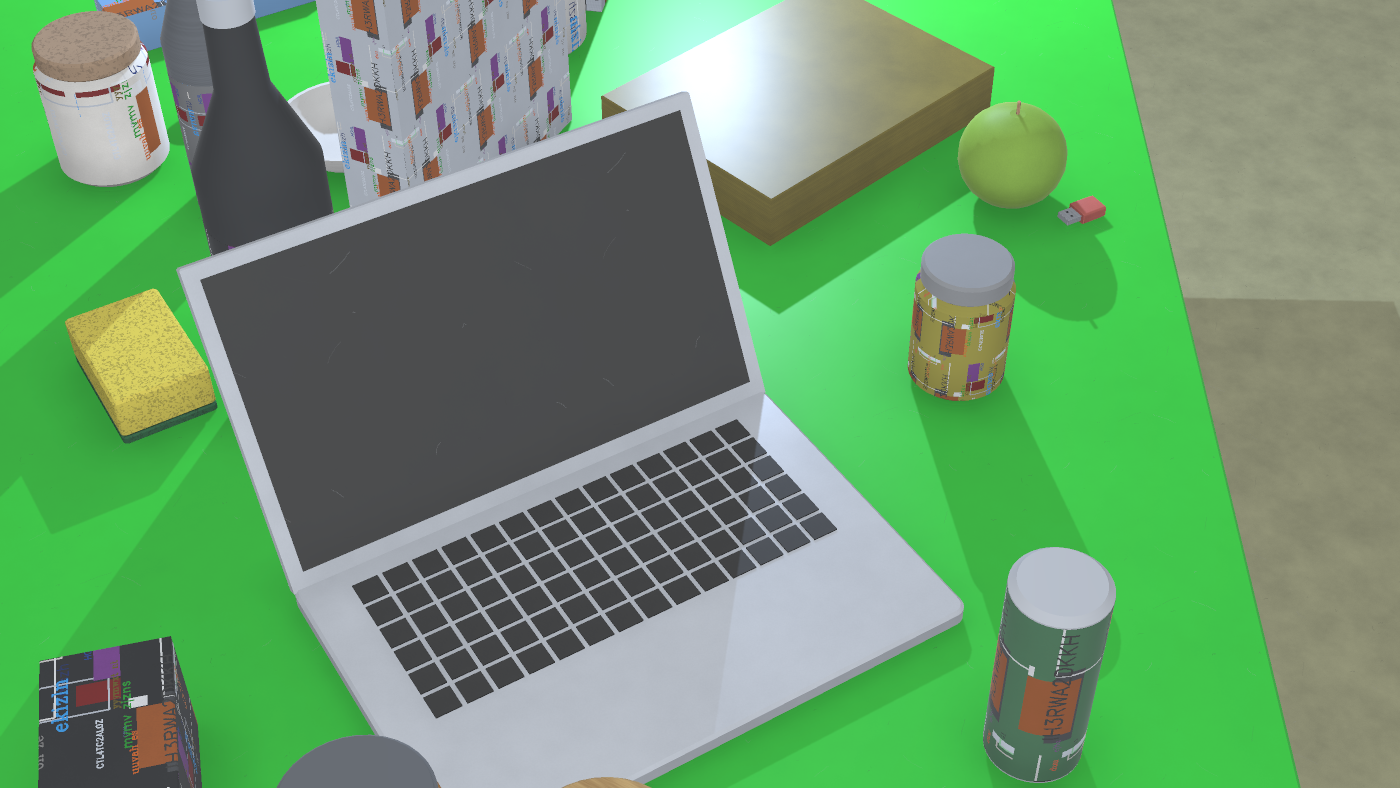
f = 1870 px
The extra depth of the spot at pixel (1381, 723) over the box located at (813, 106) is 639 millimetres.
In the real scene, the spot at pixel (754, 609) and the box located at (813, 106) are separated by 464 millimetres, point to point.
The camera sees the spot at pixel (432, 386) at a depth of 1095 millimetres.
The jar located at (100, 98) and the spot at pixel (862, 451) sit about 601 millimetres from each other.
